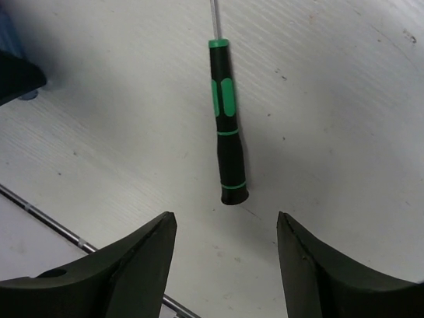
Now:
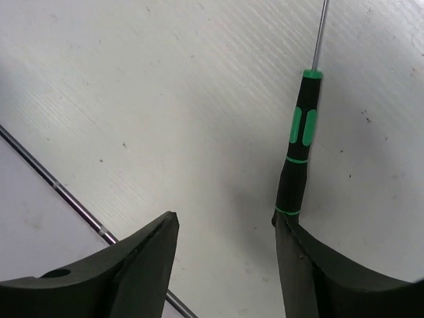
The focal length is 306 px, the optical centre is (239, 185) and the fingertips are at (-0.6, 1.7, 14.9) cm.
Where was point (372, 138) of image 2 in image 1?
[292, 95]
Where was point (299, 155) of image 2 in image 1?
[229, 126]
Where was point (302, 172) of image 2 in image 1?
[235, 144]
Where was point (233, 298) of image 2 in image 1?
[216, 284]
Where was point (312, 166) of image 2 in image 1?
[246, 135]
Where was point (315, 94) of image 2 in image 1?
[225, 62]
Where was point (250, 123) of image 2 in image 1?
[179, 106]
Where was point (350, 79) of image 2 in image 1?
[255, 40]
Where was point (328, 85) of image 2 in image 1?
[237, 50]
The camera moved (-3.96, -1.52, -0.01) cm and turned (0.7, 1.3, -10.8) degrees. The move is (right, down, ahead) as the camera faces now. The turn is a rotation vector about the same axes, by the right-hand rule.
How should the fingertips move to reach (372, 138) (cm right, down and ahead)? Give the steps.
In image 1: (292, 95)
Lens distortion: small
Without the rotation = (292, 95) rotated by (-0.7, -1.3, 10.8) degrees = (300, 110)
Disparity in x = 300 − 372 = -72 px
Pixels from centre = 300 − 239 = 61 px
Depth = (focal length × move right − pixels from centre × move ahead) ÷ disparity = (306 × (-3.96) − 61 × (-0.01)) ÷ (-72) = (-1211.76 − (-0.61)) ÷ (-72) = -1211.15 ÷ (-72) = 16.8 cm
Right of the camera = (x − centre x) × depth ÷ focal length = (372 − 239) × 16.8 ÷ 306 = 7.3 cm
Down from the camera = (y − centre y) × depth ÷ focal length = (138 − 185) × 16.8 ÷ 306 = -2.6 cm
From the fingertips = (right, down, depth) − fingertips = (7.3, -2.6, 16.8) − (-0.6, 1.7, 14.9) = (7.9, -4.3, 1.9) cm
Is that point where the fingertips would close? no
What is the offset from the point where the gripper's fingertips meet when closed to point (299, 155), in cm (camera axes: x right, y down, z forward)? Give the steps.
In image 1: (229, 126)
Lens distortion: small
Without the rotation = (229, 126) rotated by (-0.7, -1.3, 10.8) degrees = (233, 128)
Disparity in x = 233 − 299 = -66 px
Pixels from centre = 233 − 239 = -6 px
Depth = (focal length × move right − pixels from centre × move ahead) ÷ disparity = (306 × (-3.96) − (-6) × (-0.01)) ÷ (-66) = (-1211.76 − 0.06) ÷ (-66) = -1211.82 ÷ (-66) = 18.4 cm
Right of the camera = (x − centre x) × depth ÷ focal length = (299 − 239) × 18.4 ÷ 306 = 3.6 cm
Down from the camera = (y − centre y) × depth ÷ focal length = (155 − 185) × 18.4 ÷ 306 = -1.8 cm
From the fingertips = (right, down, depth) − fingertips = (3.6, -1.8, 18.4) − (-0.6, 1.7, 14.9) = (4.2, -3.5, 3.5) cm
Is that point where the fingertips would close? no
